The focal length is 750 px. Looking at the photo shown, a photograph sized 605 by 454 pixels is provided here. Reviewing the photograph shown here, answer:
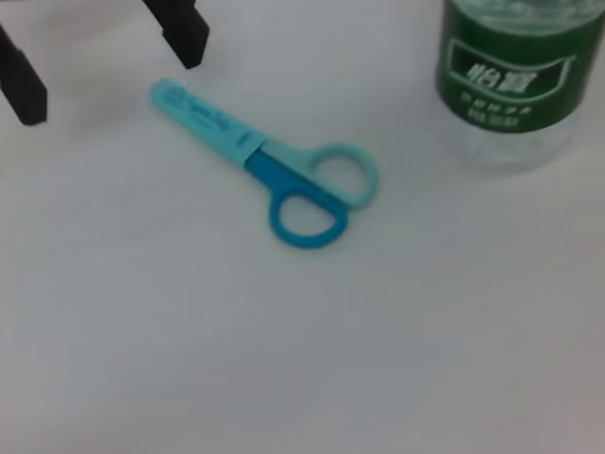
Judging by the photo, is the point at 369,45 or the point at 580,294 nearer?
the point at 580,294

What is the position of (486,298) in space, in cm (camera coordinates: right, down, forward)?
(7.2, 2.8, 30.0)

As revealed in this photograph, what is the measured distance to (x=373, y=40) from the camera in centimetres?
37.4

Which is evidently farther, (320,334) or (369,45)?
(369,45)

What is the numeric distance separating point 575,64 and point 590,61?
1.3cm

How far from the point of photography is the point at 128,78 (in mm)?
378

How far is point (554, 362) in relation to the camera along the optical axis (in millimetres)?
285

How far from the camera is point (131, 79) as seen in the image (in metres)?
0.377

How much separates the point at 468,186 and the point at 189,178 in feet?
0.405

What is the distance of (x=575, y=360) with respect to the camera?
284 millimetres

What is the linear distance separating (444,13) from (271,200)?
4.16 inches

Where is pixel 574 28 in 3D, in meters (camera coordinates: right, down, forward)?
(0.090, -0.066, 0.257)

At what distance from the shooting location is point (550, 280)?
30.1cm

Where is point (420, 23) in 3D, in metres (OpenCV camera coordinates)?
(0.058, -0.100, 0.377)

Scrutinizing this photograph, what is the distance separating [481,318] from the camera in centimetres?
29.6

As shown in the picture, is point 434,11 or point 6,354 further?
point 434,11

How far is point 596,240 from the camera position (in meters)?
0.308

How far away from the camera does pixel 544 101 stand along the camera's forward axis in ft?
0.941

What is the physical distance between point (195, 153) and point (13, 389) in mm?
129

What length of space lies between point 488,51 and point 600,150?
0.090 metres

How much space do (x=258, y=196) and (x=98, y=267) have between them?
0.248 ft
